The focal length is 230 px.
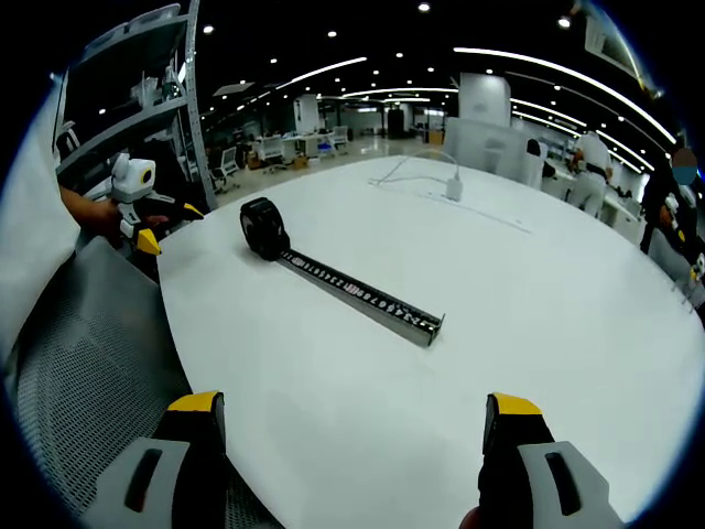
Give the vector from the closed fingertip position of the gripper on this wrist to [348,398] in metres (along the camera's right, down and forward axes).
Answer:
(-0.009, 0.030, 0.040)

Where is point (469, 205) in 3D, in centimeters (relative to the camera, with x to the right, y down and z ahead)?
(25.9, -16.9, 46.5)

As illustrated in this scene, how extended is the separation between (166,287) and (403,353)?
373mm

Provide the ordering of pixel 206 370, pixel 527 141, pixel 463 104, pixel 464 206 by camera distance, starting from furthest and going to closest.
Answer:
pixel 463 104, pixel 527 141, pixel 464 206, pixel 206 370

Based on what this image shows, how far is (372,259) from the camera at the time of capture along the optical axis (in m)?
0.307

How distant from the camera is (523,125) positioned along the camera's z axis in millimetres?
3410

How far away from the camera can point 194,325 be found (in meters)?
0.222

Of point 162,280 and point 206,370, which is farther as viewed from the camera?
point 162,280

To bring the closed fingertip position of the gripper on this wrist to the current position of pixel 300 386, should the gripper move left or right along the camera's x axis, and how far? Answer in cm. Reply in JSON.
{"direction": "left", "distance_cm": 4.9}

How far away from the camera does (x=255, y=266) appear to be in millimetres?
309

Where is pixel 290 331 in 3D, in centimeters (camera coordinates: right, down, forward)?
(-6.4, 5.0, 21.9)

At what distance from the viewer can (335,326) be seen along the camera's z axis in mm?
223

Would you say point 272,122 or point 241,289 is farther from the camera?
point 272,122

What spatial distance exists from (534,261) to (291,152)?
15.073 feet

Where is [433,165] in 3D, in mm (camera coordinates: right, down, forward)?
(302, -442, 791)

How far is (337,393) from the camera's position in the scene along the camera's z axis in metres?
0.169

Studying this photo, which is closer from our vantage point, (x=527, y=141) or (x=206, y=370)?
(x=206, y=370)

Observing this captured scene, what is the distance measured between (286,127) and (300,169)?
7.185 feet

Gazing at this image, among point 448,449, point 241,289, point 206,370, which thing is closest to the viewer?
point 448,449

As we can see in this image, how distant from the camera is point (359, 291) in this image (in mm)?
249

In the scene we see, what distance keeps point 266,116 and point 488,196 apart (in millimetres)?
5850

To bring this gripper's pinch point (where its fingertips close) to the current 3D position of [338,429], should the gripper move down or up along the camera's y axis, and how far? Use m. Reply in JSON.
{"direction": "down", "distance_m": 0.047}

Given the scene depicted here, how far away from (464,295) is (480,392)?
0.119 meters

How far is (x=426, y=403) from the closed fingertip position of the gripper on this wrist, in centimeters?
7.0

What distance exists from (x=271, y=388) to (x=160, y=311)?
24.8cm

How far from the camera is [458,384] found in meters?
0.168

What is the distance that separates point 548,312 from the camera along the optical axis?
0.216m
